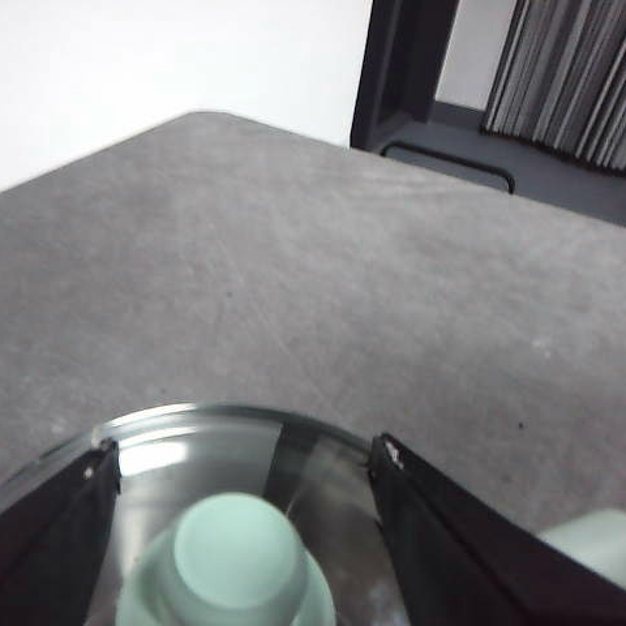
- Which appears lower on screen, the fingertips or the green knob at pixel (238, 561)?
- the green knob at pixel (238, 561)
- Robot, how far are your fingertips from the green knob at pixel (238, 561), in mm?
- 21 millimetres
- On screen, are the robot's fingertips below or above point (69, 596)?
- above
